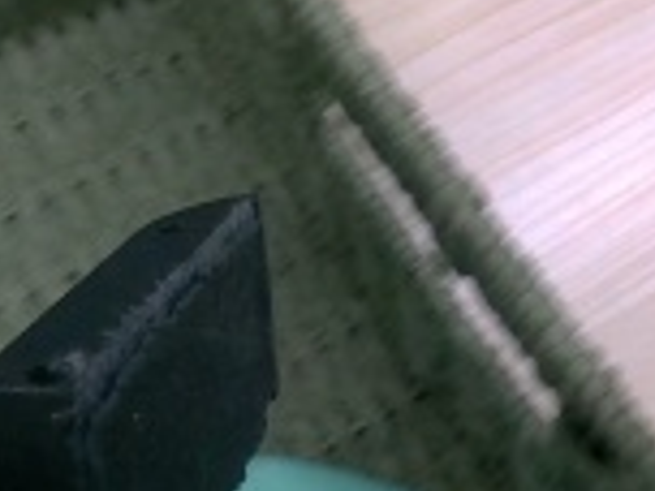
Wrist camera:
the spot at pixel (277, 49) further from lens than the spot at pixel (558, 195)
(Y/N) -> N.
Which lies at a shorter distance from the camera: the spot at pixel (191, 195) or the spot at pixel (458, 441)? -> spot at pixel (458, 441)
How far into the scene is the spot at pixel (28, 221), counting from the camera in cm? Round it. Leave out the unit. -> 28
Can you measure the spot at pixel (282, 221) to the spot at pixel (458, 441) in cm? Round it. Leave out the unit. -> 8
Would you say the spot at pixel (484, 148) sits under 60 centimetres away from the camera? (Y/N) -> Y.
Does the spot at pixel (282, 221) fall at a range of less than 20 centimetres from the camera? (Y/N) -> N.
